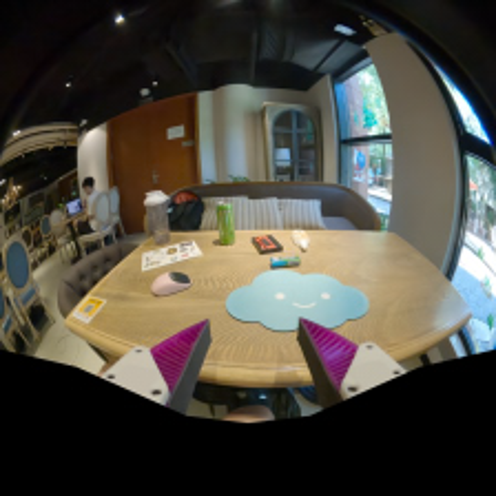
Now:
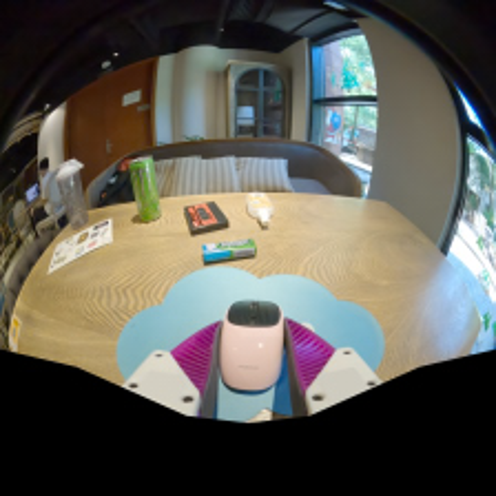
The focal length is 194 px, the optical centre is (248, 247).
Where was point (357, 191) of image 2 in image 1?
[377, 225]
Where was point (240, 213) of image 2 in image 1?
[288, 243]
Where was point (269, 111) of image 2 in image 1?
[303, 152]
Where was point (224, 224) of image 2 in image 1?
[281, 248]
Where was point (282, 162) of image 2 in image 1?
[316, 203]
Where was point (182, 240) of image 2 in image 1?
[254, 256]
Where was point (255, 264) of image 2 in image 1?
[300, 269]
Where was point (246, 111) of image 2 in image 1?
[283, 153]
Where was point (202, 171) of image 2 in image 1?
[251, 210]
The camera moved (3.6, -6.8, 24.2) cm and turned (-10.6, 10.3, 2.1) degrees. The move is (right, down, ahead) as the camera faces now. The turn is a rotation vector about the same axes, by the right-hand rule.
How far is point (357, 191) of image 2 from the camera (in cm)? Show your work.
Same point in image 1: (377, 225)
Lens distortion: too large to triangulate
Depth by eye ≈ 96.6 cm
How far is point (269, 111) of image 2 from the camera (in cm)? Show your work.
Same point in image 1: (303, 152)
Lens distortion: too large to triangulate
Depth by eye ≈ 211.8 cm
